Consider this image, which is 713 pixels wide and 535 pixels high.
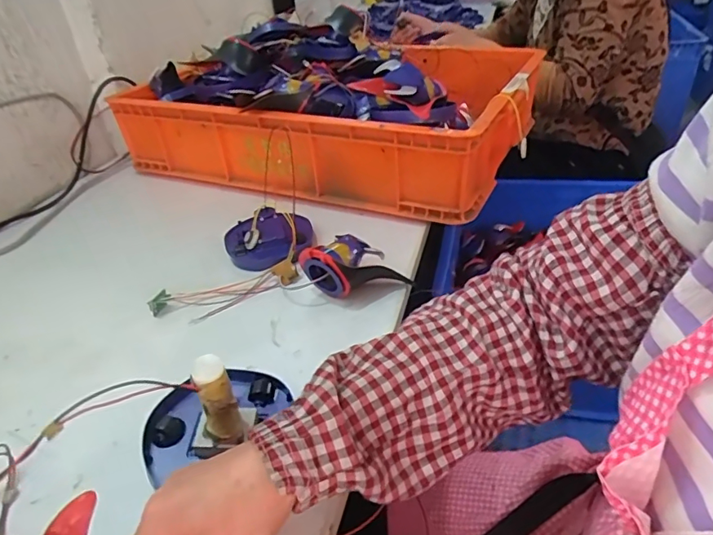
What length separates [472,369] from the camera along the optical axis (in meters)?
0.319

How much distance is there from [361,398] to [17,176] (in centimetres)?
67.2

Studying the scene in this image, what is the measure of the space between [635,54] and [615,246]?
33.75 inches

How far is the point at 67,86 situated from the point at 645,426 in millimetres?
887

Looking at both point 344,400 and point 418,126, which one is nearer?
point 344,400

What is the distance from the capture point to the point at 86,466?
0.392m

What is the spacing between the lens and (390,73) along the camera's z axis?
2.041 ft

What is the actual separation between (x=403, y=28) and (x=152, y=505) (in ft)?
3.858

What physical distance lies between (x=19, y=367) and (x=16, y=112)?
43.2 cm

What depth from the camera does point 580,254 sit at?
1.065 feet

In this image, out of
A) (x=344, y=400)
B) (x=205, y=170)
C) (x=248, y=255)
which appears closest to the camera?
(x=344, y=400)

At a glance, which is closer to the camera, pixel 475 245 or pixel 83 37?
pixel 83 37

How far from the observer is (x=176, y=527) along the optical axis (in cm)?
26.4

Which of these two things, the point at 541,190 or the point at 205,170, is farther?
the point at 541,190

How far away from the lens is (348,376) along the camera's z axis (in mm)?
324

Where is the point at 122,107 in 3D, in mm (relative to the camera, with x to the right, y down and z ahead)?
(-349, -239, 759)

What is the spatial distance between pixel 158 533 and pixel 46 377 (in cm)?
26.2

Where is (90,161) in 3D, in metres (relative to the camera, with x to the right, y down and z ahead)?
(-0.457, -0.183, 0.873)

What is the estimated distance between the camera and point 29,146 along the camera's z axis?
2.448 ft

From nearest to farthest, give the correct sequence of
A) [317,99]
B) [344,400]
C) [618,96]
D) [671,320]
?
[671,320]
[344,400]
[317,99]
[618,96]

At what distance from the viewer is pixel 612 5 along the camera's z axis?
89.5 cm

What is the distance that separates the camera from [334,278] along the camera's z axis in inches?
19.96

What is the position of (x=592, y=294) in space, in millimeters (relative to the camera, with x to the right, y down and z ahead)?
(144, 16, 311)
